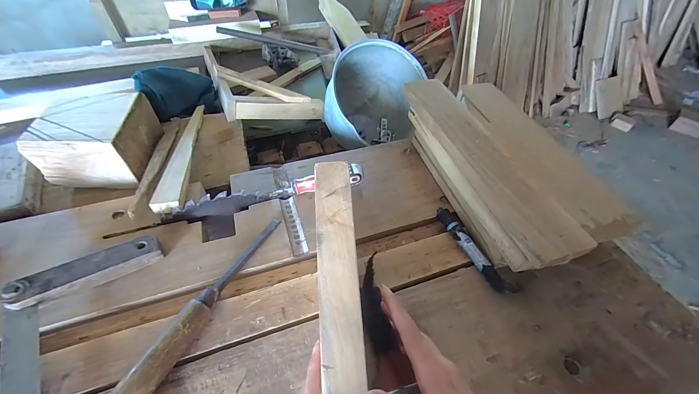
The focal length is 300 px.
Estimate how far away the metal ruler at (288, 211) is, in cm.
47.2
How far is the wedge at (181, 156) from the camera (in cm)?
54.7
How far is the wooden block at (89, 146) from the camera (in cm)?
51.7
